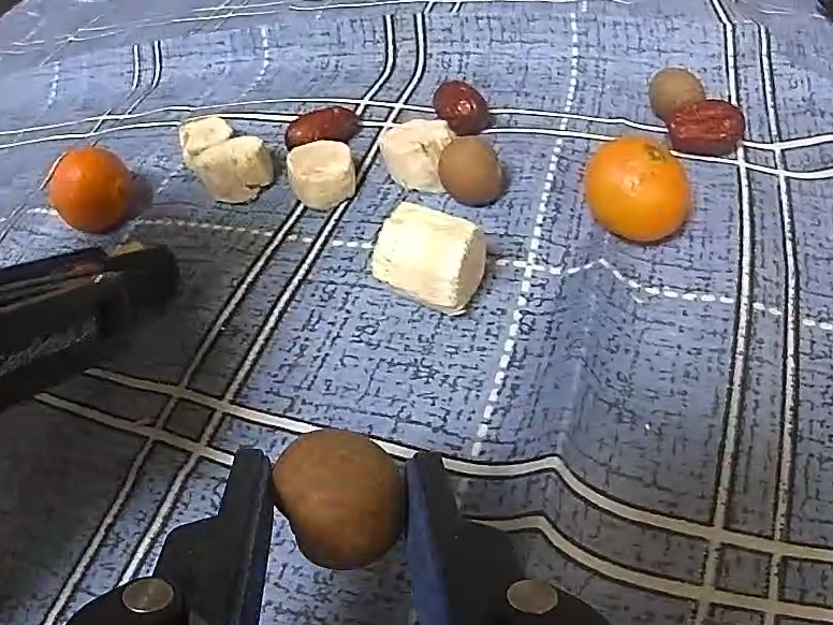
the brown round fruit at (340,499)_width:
2.1 centimetres.
